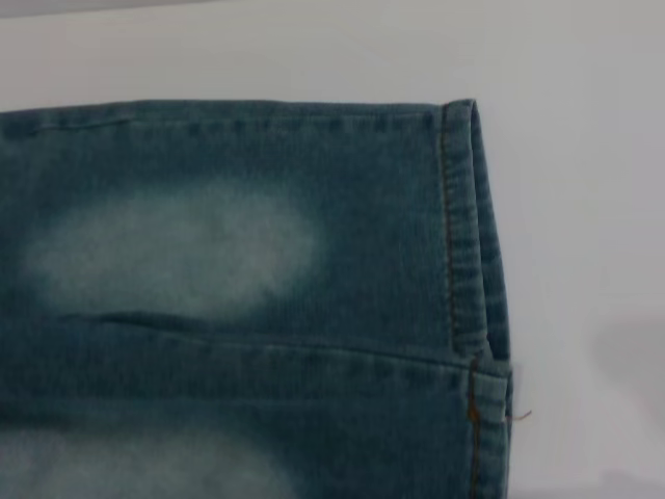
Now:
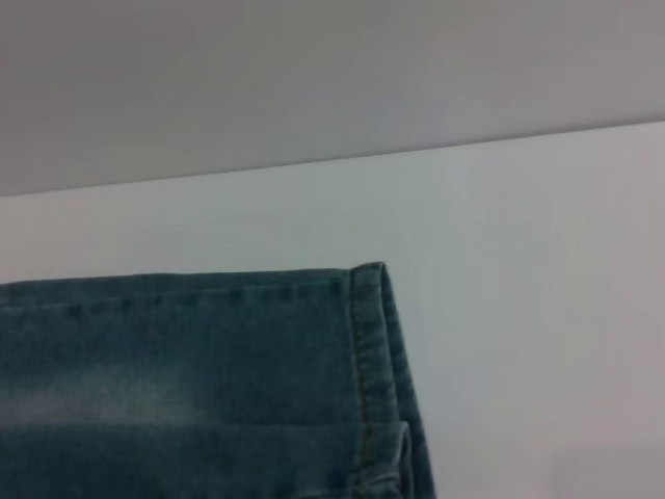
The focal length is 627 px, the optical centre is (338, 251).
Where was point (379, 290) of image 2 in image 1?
[469, 125]
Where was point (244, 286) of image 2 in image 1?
[343, 115]
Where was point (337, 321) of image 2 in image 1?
[427, 151]
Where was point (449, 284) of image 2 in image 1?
[536, 122]
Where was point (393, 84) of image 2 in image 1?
out of view
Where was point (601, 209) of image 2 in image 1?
out of view
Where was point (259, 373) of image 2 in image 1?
[356, 193]
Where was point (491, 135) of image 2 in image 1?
out of view
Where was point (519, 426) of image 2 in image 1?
[585, 249]
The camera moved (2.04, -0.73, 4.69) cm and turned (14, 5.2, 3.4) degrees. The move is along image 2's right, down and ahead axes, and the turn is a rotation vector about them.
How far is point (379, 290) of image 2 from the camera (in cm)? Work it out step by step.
In image 1: (469, 125)
Lens distortion: small
With the camera's turn undone = (469, 125) rotated by (-14, -5.2, -3.4) degrees = (405, 275)
Disparity in x = 405 - 379 = 26 px
Pixels from centre = 405 - 338 = 67 px
Depth = (focal length · move right - pixels from centre · move ahead) / disparity = (627 · 2.04 - 67 · 4.69) / 26 = (1279.08 - 314.23) / 26 = 964.85 / 26 = 37.1 cm
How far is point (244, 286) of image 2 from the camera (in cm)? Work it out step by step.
In image 1: (343, 115)
Lens distortion: small
With the camera's turn undone = (343, 115) rotated by (-14, -5.2, -3.4) degrees = (283, 272)
Disparity in x = 283 - 244 = 39 px
Pixels from centre = 283 - 338 = -55 px
Depth = (focal length · move right - pixels from centre · move ahead) / disparity = (627 · 2.04 - (-55) · 4.69) / 39 = (1279.08 - (-257.95)) / 39 = 1537.03 / 39 = 39.4 cm
